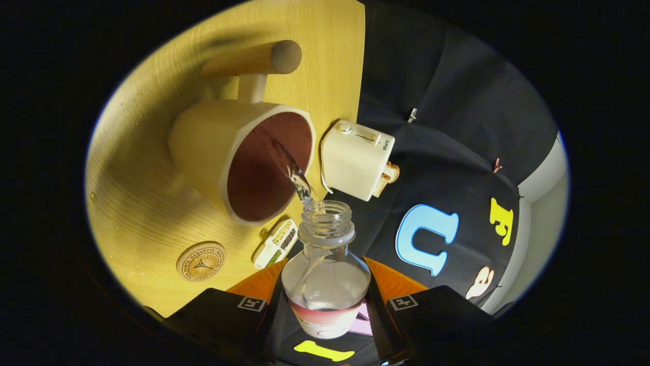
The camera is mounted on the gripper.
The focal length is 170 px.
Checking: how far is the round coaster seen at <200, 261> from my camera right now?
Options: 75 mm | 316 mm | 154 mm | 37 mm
154 mm
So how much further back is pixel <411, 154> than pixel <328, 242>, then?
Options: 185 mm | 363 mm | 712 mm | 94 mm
712 mm
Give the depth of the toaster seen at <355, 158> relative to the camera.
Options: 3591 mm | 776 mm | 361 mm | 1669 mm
361 mm
